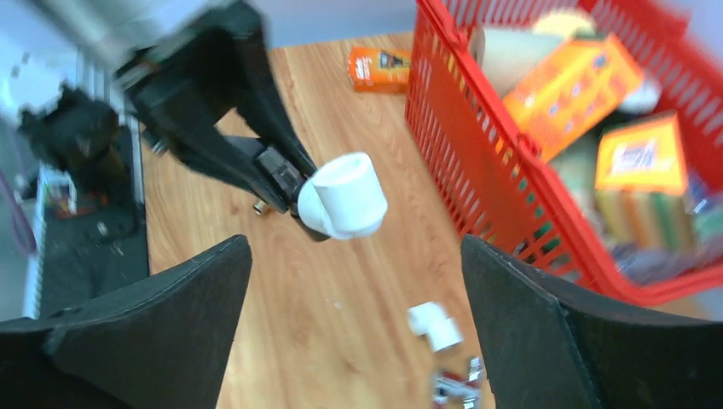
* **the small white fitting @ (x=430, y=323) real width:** 46 mm
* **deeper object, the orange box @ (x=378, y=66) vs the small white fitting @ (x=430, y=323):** the orange box
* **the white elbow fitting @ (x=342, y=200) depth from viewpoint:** 188 mm
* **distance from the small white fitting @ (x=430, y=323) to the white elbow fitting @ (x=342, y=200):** 298 mm
